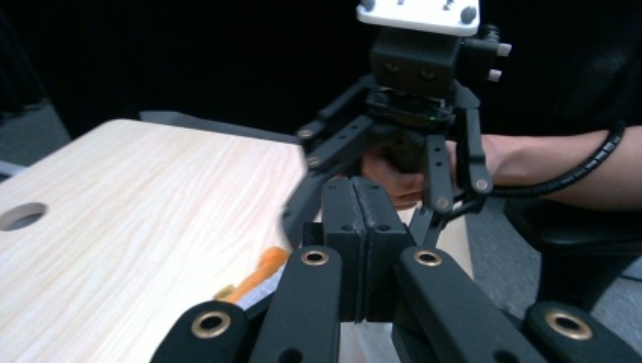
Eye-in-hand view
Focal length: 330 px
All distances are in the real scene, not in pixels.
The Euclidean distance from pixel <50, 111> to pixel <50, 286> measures 237.2cm.
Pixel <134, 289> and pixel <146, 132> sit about 32.5cm from each other.
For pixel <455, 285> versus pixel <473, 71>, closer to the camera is pixel <455, 285>.
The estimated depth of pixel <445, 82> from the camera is 17.1cm.
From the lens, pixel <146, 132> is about 55.0cm away.
